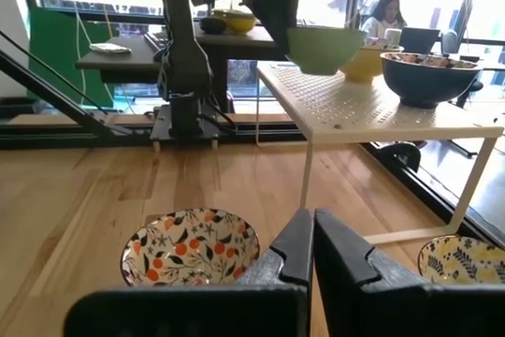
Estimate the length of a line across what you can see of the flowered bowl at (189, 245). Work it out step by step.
Actual size ≈ 12.1 cm
Opposite edges: (124, 248), (259, 245)
Size in pixels = sqrt((259 - 124)^2 + (248 - 245)^2) = 135 px
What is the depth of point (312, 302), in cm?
30.0
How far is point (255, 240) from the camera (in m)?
0.295
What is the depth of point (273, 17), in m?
0.355
